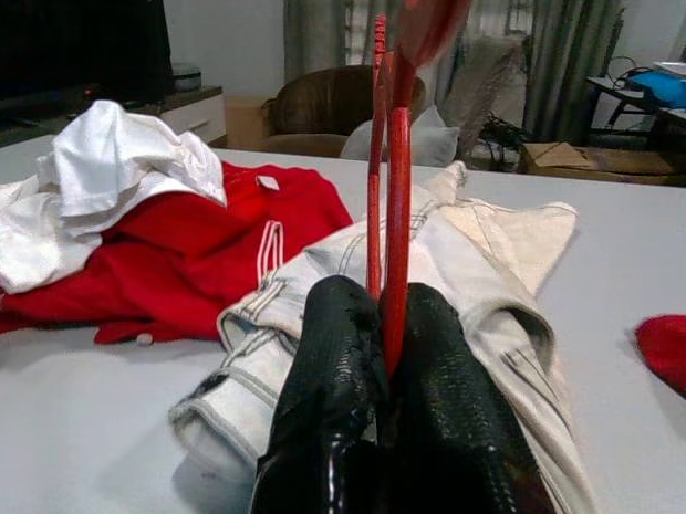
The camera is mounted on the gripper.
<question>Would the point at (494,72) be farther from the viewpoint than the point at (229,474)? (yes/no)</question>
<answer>yes</answer>
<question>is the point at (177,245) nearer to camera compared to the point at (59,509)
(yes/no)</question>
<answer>no</answer>
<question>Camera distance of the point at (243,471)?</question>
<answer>From the lens, the point at (243,471) is about 21.9 centimetres away.</answer>
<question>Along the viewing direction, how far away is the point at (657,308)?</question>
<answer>Relative to the camera, the point at (657,308) sits at a depth of 38.7 centimetres.</answer>
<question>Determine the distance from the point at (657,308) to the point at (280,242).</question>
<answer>The estimated distance from the point at (280,242) to the point at (657,308) is 33.7 centimetres.</answer>
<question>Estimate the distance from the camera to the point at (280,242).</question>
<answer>The point at (280,242) is at a depth of 41.6 centimetres.</answer>
